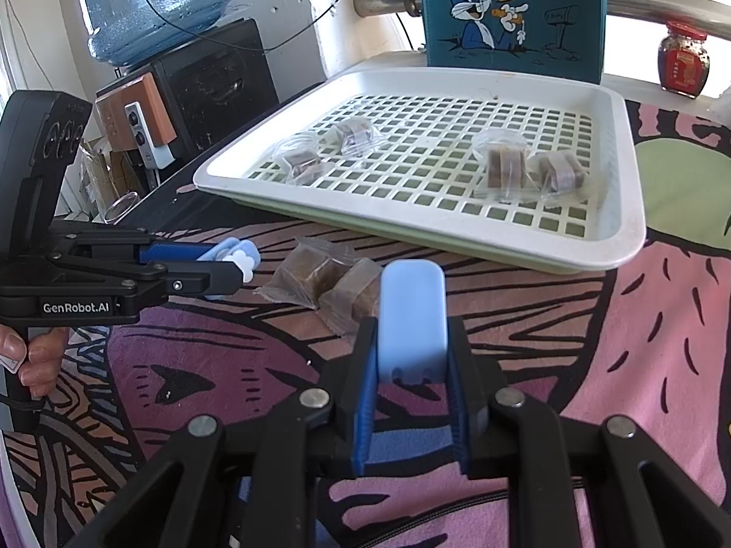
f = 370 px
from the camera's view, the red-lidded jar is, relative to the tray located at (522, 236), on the right.
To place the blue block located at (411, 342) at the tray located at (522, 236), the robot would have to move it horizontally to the right in the image.
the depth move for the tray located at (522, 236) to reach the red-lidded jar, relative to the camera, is farther
